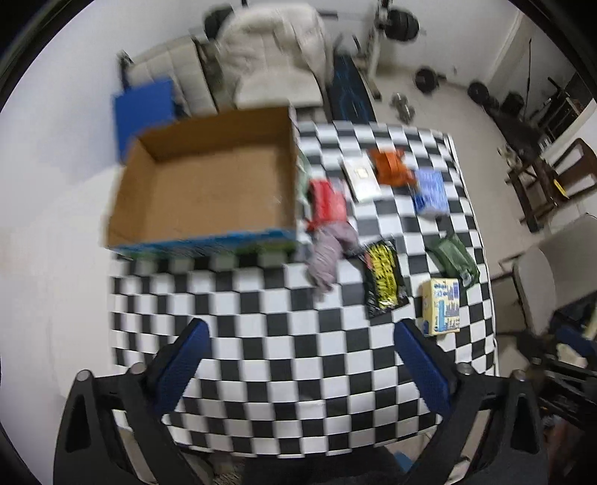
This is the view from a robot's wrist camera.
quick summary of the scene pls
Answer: A table with a black and white checkered cover holds an open, empty cardboard box and a handful of small colourful packets. Two gripper arms with blue pads reach in from the bottom corners. Chairs and some weights are in the room behind.
What's the distance from my viewpoint to the orange pouch located at [392, 168]?
Answer: 0.392 m.
Camera-to-point [412, 368] range?
Answer: 0.090 m.
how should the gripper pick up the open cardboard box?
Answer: Pinch one of its side walls gently and lift slowly so the cardboard doesn't bend.
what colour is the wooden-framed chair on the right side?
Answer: It's dark brown.
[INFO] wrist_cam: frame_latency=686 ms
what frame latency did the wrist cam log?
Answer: 686 ms
Please report the distance between the lens and the red pouch located at [326, 201].
Answer: 0.381 m.
how far away is the checkered tablecloth located at [261, 335] from the camera in this shot
Answer: 0.352 m.
